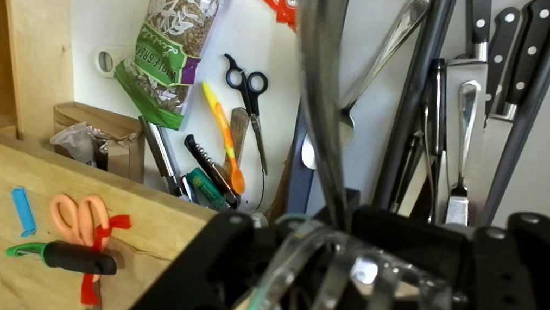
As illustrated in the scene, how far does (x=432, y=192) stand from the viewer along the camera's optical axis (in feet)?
1.497

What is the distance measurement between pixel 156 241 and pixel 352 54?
0.305m

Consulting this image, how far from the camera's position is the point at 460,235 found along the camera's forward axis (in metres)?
0.118

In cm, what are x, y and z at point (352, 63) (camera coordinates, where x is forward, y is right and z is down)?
(47.2, 9.0, -10.7)

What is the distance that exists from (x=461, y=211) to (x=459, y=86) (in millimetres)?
134

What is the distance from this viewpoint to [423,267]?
0.098 metres

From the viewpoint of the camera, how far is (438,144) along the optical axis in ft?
1.443

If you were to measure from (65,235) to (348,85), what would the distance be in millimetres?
377

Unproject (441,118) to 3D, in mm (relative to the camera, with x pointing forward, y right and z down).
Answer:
(434, 179, -39)

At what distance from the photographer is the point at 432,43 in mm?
424

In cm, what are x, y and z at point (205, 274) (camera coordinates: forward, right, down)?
(9.8, -1.7, 3.0)

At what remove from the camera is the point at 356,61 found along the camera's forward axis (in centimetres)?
47.0

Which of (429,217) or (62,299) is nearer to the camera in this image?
(429,217)

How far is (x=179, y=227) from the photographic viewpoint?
0.399 metres

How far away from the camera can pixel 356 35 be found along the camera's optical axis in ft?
1.515

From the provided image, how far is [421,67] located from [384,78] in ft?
0.148

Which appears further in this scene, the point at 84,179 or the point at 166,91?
the point at 166,91

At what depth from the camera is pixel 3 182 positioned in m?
0.493

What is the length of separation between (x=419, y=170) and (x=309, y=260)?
37.9cm

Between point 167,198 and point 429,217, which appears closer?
point 167,198

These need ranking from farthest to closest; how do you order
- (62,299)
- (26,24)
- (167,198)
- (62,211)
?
(26,24) > (62,299) > (62,211) > (167,198)

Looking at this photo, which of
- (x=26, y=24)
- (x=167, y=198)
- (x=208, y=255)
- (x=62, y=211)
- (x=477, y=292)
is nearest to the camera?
(x=477, y=292)

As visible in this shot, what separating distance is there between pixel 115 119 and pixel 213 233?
583 millimetres
